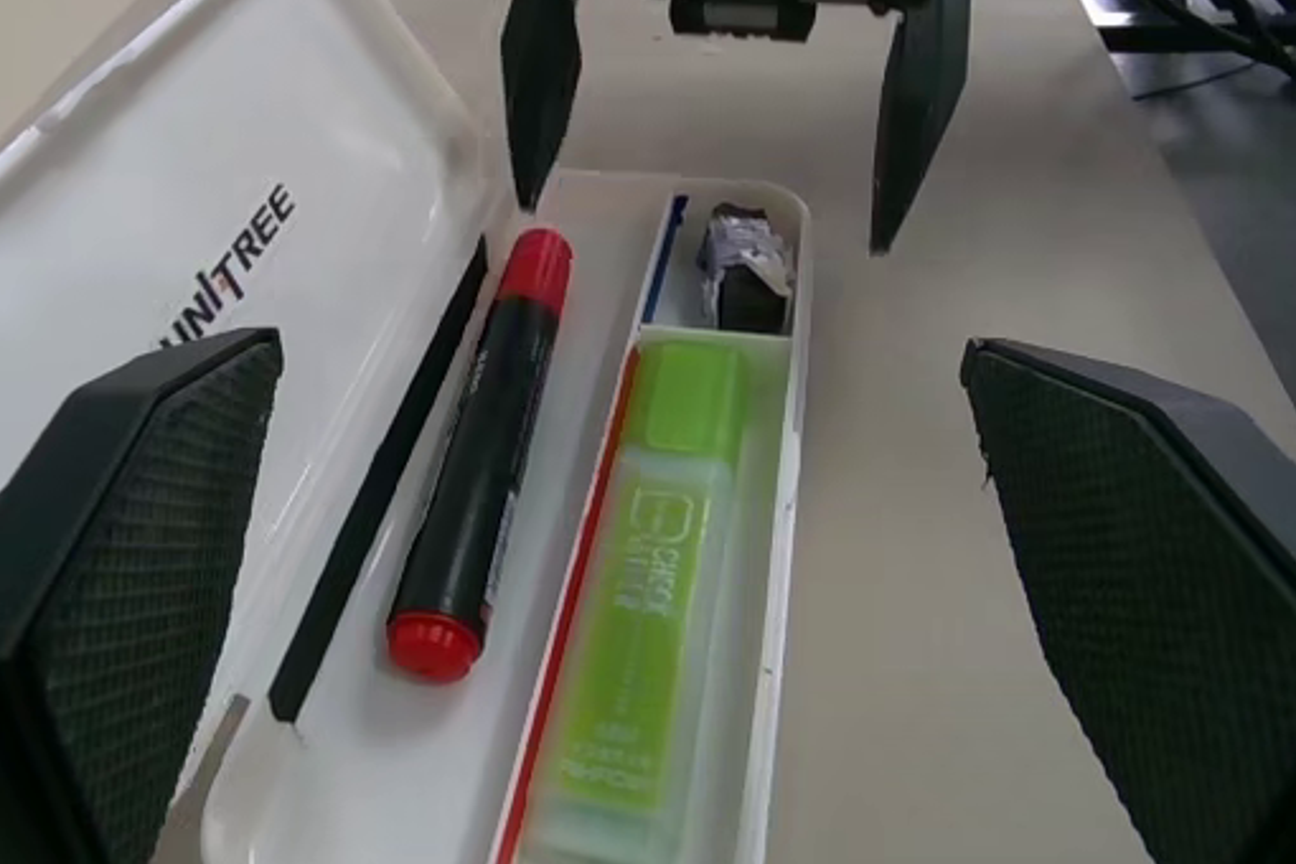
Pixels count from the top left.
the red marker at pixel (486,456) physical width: 1.7 centimetres
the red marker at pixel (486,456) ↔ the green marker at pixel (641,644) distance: 5.2 centimetres
